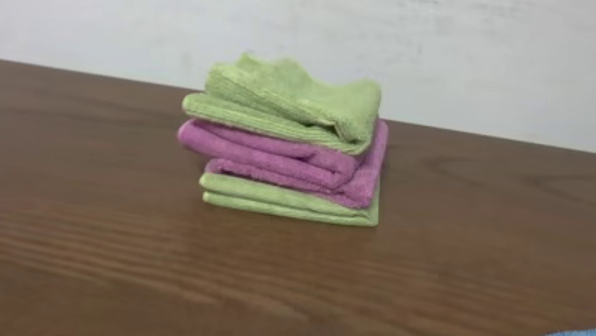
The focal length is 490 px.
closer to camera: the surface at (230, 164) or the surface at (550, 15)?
surface at (230, 164)

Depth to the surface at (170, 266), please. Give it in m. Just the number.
0.361

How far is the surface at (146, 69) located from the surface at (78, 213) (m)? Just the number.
0.344

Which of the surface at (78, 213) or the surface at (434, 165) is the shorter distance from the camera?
surface at (78, 213)

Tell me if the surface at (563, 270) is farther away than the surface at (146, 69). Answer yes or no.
no

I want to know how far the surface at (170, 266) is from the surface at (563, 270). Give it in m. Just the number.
0.313

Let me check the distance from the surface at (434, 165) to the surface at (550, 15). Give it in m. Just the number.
0.239

